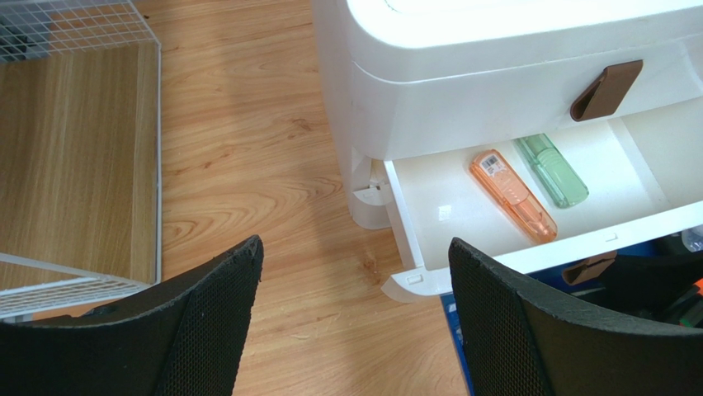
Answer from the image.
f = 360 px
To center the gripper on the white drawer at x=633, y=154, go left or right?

Right

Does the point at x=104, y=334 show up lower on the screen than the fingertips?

Yes

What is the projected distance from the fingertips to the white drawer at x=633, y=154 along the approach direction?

~5.7 inches

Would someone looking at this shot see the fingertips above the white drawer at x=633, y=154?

No

